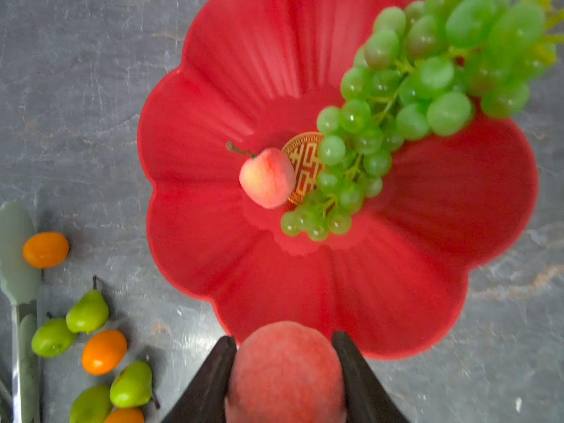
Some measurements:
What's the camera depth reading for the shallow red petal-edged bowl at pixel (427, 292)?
14.9 cm

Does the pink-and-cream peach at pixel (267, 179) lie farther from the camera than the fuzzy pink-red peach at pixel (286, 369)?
Yes

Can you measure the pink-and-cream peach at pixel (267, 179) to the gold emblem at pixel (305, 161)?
4.7 cm

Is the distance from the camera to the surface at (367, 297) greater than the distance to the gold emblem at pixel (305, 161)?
No

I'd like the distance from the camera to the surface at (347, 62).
18.8 cm

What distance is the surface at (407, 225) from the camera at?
17.5 cm

